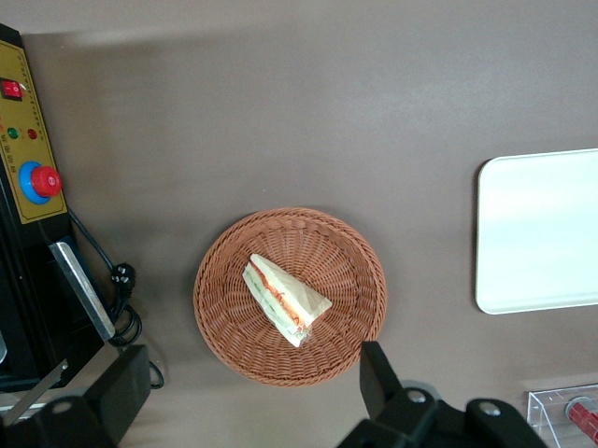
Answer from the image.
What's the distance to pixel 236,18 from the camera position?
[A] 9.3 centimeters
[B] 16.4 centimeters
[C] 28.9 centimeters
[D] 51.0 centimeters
D
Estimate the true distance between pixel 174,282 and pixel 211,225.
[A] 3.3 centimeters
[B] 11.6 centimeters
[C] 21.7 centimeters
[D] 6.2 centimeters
B
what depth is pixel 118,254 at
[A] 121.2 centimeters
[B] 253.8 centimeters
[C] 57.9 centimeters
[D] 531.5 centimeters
C
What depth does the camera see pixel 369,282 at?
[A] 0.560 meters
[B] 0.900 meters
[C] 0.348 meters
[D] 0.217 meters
A
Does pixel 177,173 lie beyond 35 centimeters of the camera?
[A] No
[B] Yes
B
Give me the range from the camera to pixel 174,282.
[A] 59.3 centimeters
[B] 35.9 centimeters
A
